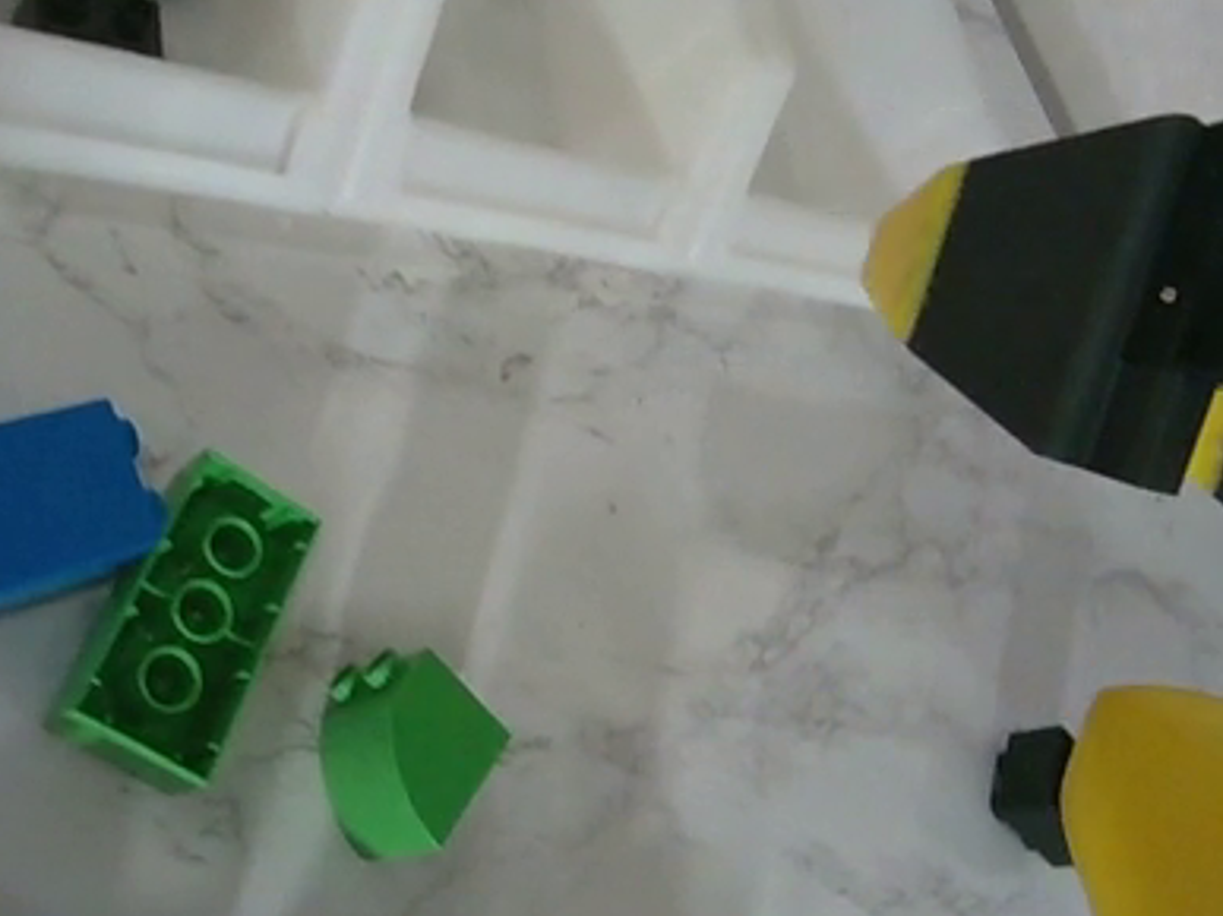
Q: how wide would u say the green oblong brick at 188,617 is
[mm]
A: 35 millimetres
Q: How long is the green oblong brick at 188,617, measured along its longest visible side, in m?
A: 0.066 metres
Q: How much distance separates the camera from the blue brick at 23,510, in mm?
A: 232 millimetres
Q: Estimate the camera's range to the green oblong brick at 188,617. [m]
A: 0.262 metres
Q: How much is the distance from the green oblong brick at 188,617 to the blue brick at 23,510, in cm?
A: 4.7 centimetres
